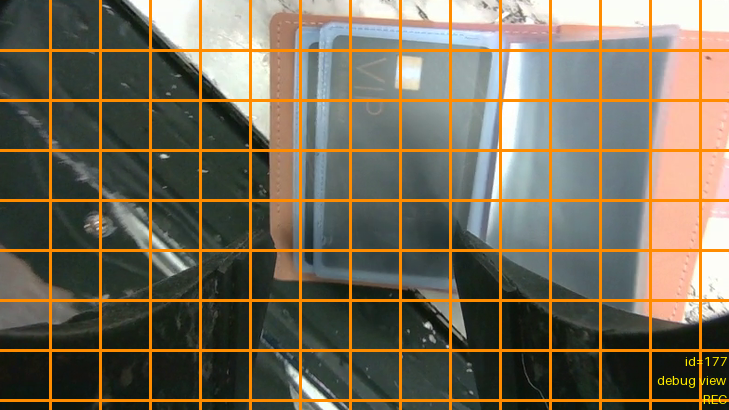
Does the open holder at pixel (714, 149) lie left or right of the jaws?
right

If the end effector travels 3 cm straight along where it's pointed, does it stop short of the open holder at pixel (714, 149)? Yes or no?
no

